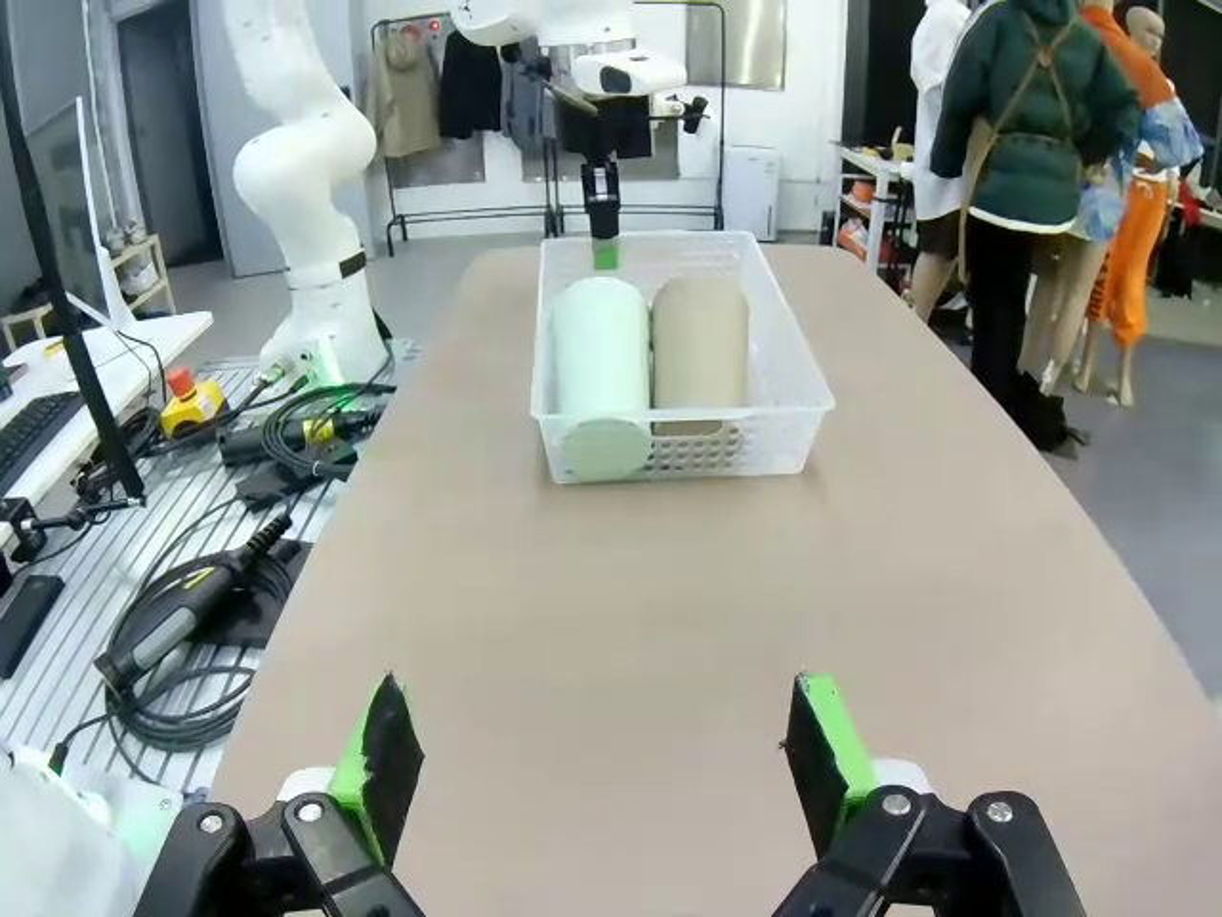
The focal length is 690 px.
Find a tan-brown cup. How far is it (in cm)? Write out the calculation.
Position in the image: (699, 344)
Edge pixels: (653, 343), (747, 343)
Span in the image = 747 - 653 = 94 px
Physical span ≈ 7.4 cm
Distance = focal length × physical span / span in the image = 690 × 7.4 / 94 = 54.3 cm
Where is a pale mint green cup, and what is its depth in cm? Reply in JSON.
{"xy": [600, 373], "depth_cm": 49.3}
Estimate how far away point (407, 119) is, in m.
3.412
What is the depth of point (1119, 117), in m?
1.359
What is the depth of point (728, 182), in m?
3.693
